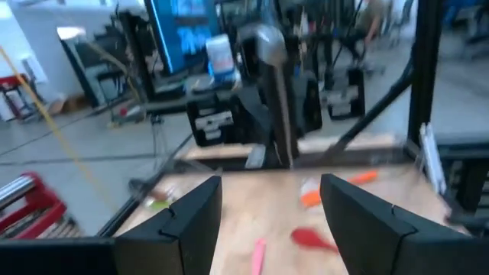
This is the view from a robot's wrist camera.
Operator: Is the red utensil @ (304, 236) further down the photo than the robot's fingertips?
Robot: Yes.
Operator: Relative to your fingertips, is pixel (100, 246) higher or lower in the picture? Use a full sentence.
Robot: Pixel (100, 246) is lower in the picture.
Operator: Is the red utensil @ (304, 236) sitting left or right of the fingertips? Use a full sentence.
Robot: To grasp the red utensil @ (304, 236), the jaws have to slide right.
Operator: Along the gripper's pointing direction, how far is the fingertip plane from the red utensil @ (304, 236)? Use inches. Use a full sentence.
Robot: Projected onto the approach axis, the distance from the fingertips to the red utensil @ (304, 236) comes to 11 inches.
